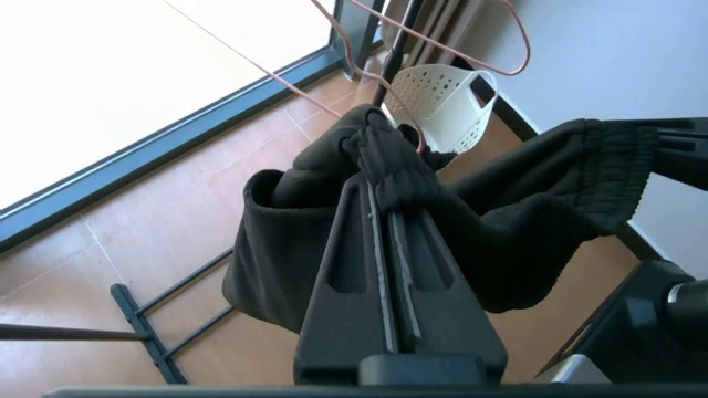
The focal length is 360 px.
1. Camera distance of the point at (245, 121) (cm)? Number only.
150.6
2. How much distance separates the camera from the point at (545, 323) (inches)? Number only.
53.0
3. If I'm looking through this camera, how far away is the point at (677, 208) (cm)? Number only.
129.2
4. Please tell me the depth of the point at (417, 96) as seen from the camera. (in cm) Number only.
148.1
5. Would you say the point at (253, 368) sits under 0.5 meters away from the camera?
no
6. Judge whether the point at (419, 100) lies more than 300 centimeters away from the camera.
no
